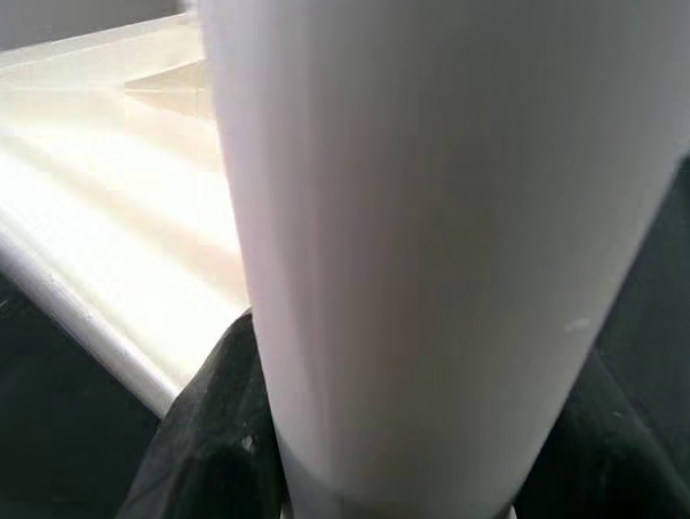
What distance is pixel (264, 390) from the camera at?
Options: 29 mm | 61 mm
61 mm
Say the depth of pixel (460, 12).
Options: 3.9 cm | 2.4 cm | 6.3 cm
3.9 cm
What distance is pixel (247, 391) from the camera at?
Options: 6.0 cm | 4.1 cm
6.0 cm
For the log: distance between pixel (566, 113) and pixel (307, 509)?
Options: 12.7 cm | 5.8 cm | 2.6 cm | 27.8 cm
5.8 cm
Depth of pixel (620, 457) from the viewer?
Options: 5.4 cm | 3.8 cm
5.4 cm
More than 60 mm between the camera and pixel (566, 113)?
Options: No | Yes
No
